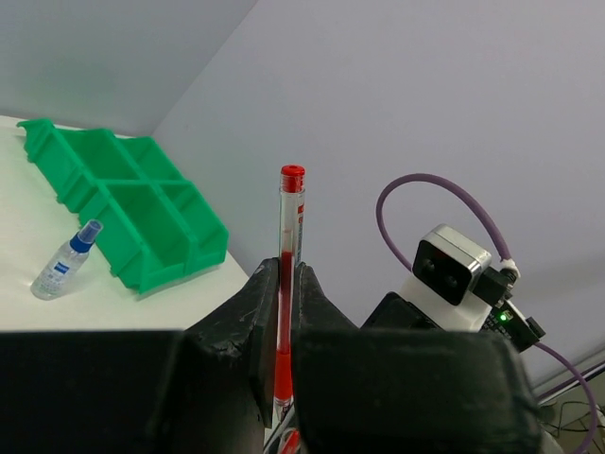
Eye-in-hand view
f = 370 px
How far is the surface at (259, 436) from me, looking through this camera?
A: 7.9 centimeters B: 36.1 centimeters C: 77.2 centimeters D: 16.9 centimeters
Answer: A: 7.9 centimeters
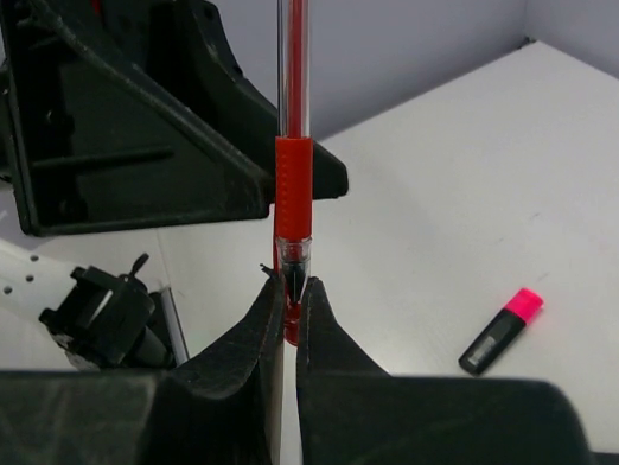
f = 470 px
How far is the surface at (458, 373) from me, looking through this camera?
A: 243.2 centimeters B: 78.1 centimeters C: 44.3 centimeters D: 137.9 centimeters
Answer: C: 44.3 centimeters
